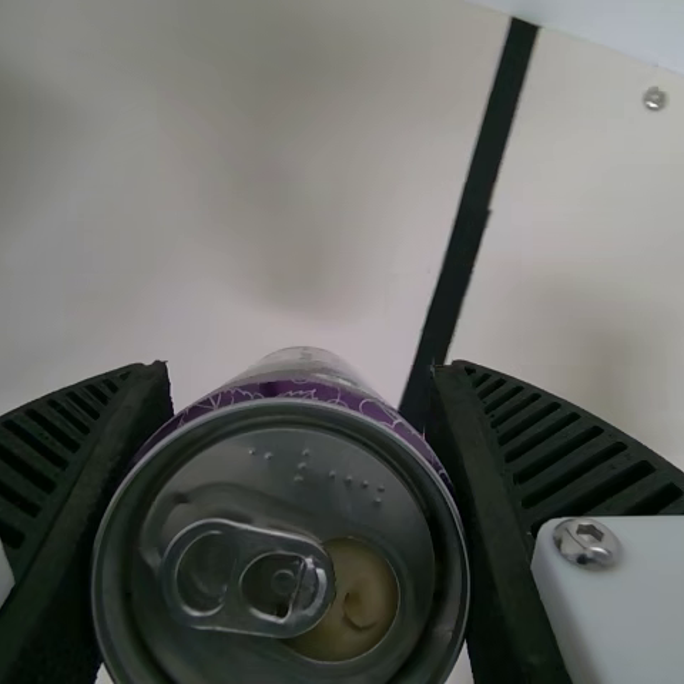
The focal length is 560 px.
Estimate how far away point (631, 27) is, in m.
0.309
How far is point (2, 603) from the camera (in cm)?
6.3
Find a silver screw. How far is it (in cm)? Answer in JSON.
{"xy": [584, 540], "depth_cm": 6.3}
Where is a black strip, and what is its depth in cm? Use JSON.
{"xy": [470, 221], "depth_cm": 32.9}
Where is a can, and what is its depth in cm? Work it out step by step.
Location: (280, 542)
Edge pixels: (104, 515), (458, 515)
Size in pixels = 458 - 104 = 354 px
Actual size ≈ 5.0 cm
Distance = focal length × actual size / size in pixels = 560 × 5.0 / 354 = 7.9 cm
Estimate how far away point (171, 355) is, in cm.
32.1
